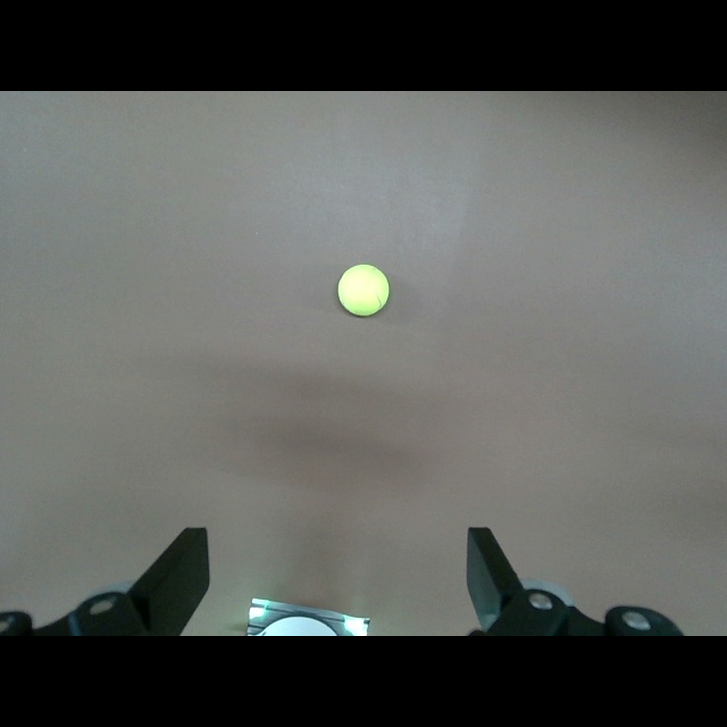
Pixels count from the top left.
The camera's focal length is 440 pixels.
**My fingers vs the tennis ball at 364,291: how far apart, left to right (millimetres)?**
right: 6 millimeters

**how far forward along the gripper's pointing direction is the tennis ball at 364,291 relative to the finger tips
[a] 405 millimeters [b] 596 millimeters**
a

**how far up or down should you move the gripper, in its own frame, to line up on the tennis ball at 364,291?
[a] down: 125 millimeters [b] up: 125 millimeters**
b

